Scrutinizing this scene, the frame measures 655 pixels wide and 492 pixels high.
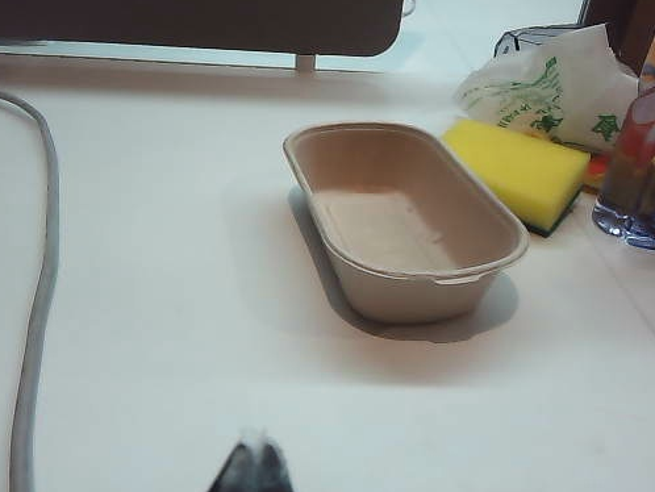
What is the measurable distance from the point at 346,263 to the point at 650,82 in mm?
235

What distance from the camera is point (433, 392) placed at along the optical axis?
295 mm

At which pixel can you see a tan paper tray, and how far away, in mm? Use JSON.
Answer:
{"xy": [397, 219], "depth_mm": 425}

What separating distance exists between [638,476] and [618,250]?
0.612 ft

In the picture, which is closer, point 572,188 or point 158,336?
point 158,336

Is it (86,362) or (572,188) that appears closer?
(86,362)

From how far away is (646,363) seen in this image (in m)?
0.323

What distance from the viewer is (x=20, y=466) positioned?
0.803 ft

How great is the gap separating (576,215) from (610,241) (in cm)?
3.5

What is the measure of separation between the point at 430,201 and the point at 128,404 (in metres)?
0.240

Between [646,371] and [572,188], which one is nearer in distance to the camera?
[646,371]

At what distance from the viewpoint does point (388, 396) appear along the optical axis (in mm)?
291

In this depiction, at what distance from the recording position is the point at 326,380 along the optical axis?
29.6cm

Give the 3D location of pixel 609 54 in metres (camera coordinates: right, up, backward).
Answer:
(0.209, 0.142, -0.448)

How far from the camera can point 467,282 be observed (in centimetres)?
30.3

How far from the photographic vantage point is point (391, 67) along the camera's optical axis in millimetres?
704

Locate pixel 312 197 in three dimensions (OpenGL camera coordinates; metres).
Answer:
(-0.009, 0.029, -0.360)

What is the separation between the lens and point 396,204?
1.446ft
